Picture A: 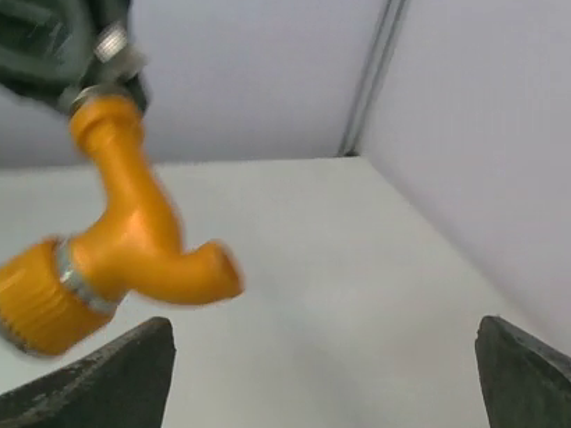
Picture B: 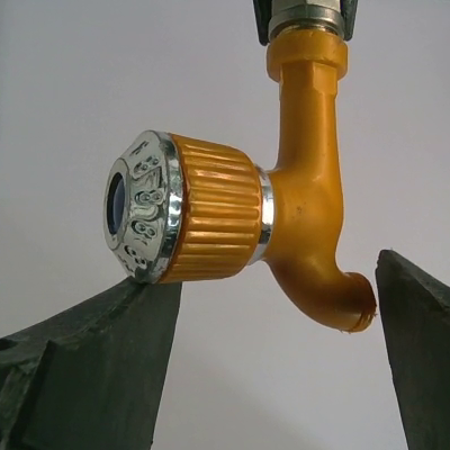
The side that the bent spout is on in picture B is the right.
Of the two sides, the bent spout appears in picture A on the left.
